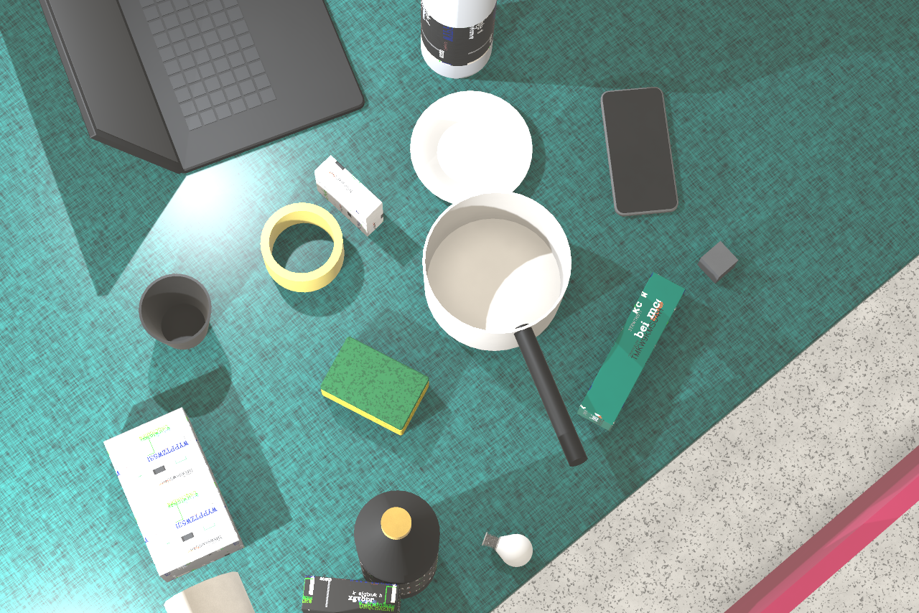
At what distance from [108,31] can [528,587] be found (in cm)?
106.5

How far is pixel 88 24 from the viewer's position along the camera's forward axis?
214.2 cm

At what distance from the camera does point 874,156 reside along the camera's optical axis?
225.7cm

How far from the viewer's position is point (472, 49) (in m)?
2.192

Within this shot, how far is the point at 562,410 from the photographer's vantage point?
6.733 ft

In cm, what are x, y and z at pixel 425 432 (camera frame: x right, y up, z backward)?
(-4.0, -14.7, -215.8)

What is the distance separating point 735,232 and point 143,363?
2.365 feet

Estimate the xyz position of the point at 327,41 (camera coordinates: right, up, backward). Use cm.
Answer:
(-16.1, 32.4, -226.6)

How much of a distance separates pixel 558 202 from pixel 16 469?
70.9 cm

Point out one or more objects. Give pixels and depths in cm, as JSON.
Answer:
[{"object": "bulb", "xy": [511, 548], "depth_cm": 209.0}, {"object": "phone", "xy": [639, 151], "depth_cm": 224.3}]

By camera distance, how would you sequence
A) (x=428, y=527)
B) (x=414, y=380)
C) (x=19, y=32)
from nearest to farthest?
(x=428, y=527) → (x=414, y=380) → (x=19, y=32)

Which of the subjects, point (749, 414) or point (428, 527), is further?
point (749, 414)

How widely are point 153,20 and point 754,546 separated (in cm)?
119.5

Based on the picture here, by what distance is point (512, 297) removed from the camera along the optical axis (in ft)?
7.209

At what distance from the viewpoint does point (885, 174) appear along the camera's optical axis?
225.1 cm

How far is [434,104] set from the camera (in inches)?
88.23

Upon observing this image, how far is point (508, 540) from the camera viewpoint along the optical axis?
2.096 m

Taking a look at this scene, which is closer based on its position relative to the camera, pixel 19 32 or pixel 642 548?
pixel 19 32
